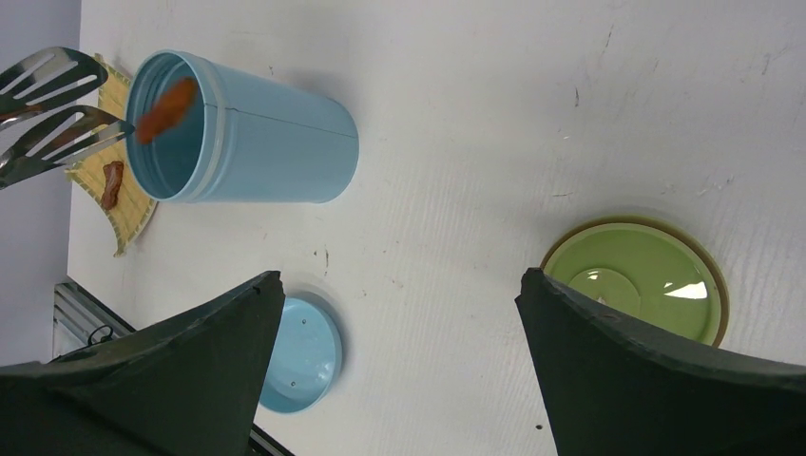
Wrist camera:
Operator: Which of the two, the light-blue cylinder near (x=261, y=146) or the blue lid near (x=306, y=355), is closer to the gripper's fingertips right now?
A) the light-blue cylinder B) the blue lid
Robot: A
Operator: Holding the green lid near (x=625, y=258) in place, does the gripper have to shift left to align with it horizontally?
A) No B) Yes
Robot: A
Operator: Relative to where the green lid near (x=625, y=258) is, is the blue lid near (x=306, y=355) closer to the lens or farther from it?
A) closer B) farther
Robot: B
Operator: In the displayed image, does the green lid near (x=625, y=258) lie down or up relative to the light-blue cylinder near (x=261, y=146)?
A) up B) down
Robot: B
